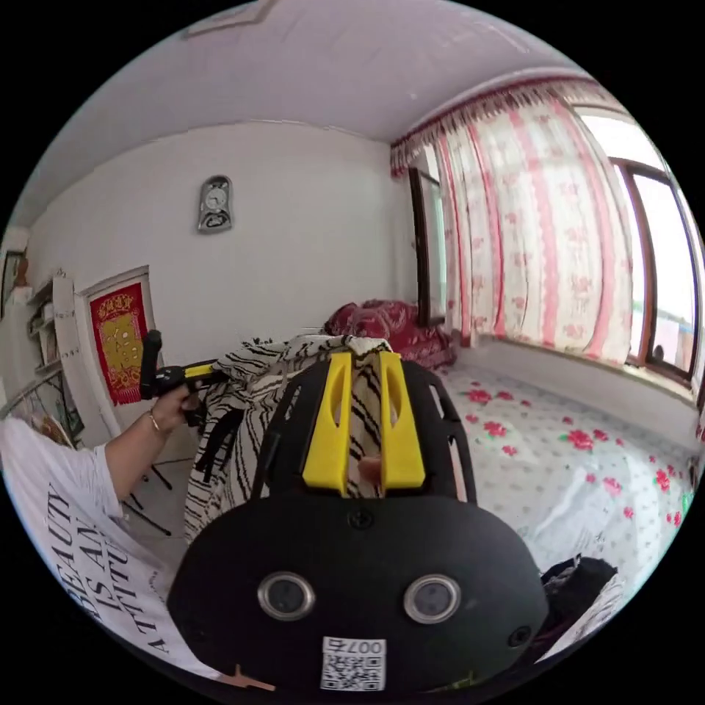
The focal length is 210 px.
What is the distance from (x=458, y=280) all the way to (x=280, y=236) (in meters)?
1.90

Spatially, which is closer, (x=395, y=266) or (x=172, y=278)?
(x=172, y=278)

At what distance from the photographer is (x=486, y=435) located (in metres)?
1.14

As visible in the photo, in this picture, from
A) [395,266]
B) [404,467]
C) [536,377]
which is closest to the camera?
[404,467]

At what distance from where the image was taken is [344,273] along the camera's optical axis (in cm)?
224.0

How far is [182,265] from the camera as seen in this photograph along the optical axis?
1500 millimetres

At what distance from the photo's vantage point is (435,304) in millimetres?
2148

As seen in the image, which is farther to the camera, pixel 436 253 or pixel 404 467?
pixel 436 253

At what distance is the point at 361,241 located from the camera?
2.21 metres

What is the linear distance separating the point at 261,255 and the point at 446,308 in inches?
80.20

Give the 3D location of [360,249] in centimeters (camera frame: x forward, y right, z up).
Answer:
(223.3, 12.2, 127.2)

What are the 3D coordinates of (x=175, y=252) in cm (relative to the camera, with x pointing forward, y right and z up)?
(142.8, -170.2, 103.3)

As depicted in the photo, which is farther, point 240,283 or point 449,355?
point 449,355

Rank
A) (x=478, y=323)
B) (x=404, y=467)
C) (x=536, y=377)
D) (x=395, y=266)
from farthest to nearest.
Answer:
(x=395, y=266)
(x=478, y=323)
(x=536, y=377)
(x=404, y=467)

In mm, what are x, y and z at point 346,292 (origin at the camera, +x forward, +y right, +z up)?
(2314, -40, 755)

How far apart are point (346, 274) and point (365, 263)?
0.27 metres

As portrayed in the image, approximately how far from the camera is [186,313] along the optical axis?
64.50 inches

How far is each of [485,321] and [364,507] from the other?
2.29 m

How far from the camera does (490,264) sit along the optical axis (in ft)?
5.37

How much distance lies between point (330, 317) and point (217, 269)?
132.3 centimetres

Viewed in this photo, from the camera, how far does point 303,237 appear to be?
1947 mm

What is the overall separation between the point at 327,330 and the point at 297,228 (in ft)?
3.81

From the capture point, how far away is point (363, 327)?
191.5 cm
